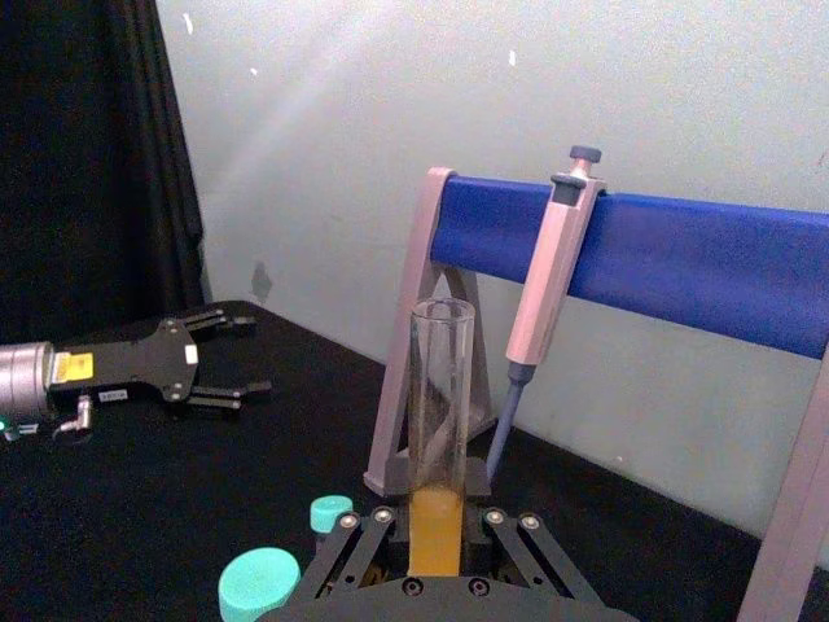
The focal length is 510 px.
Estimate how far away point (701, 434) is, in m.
0.418
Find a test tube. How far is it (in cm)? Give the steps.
Pixel: (442, 320)
Endpoints: (408, 435), (466, 439)
Span in the image = sqrt((466 - 408)**2 + (439 - 435)**2) = 58 px
Physical span ~ 1.5 cm
Distance = focal length * physical span / span in the image = 510 * 1.5 / 58 = 13.2 cm
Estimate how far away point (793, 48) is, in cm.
31.6
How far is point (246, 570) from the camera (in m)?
0.220
